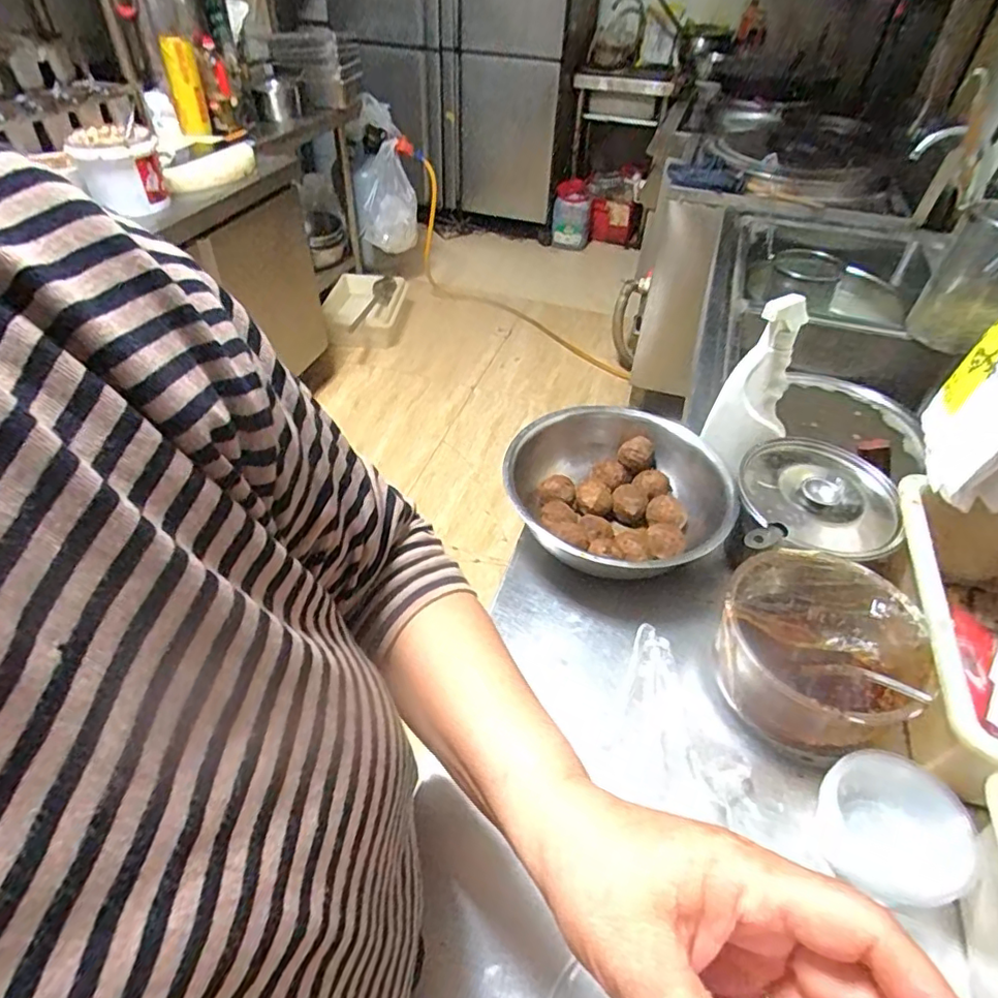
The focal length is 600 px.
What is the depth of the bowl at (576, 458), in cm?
72.1
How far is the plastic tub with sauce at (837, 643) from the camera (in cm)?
56.3
